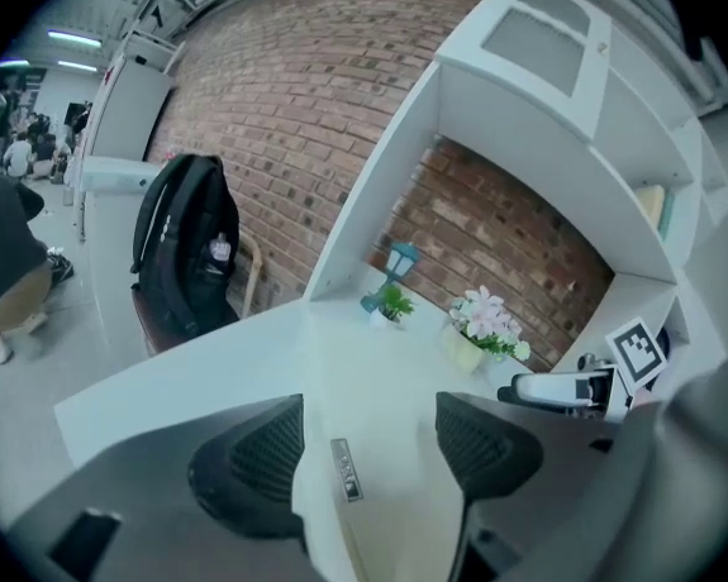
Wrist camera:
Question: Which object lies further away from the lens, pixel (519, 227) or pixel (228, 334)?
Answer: pixel (519, 227)

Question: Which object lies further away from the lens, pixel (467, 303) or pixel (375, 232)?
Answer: pixel (375, 232)

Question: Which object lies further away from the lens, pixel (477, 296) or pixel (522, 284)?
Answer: pixel (522, 284)

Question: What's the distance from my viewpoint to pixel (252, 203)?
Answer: roughly 720 mm

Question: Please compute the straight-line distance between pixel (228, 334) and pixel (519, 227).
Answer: roughly 743 mm

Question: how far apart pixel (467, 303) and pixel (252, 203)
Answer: roughly 874 mm

